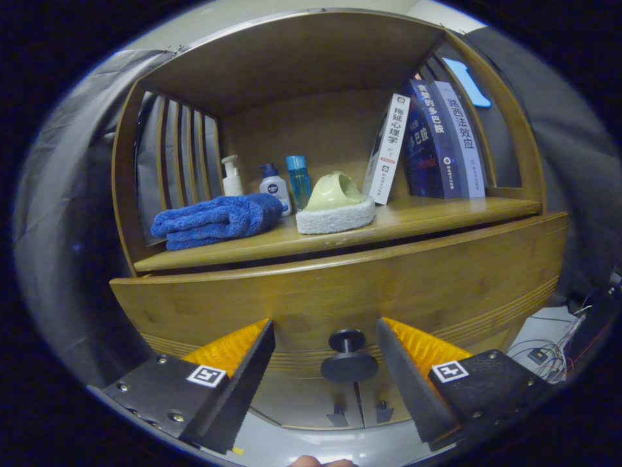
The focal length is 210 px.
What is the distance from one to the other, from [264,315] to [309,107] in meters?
0.57

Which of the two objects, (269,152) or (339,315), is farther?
(269,152)

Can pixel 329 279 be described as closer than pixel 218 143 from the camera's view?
Yes

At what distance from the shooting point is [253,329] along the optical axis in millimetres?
127

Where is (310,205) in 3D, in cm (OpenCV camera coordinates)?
(-0.1, -2.9, 19.5)

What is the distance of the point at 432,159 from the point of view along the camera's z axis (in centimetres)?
30.5

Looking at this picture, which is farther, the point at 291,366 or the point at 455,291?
the point at 291,366

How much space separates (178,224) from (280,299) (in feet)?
0.66

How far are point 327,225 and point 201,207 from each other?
0.18 meters

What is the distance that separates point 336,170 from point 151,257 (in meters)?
0.46

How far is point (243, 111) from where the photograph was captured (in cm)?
50.2

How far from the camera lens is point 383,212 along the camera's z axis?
0.26m

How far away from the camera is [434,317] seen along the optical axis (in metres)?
0.14

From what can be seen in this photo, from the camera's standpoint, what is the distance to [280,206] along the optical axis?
37.4 cm

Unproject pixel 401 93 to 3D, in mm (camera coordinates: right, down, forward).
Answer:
(175, -336, 315)

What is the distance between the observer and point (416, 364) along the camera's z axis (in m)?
0.07

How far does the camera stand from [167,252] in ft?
0.87
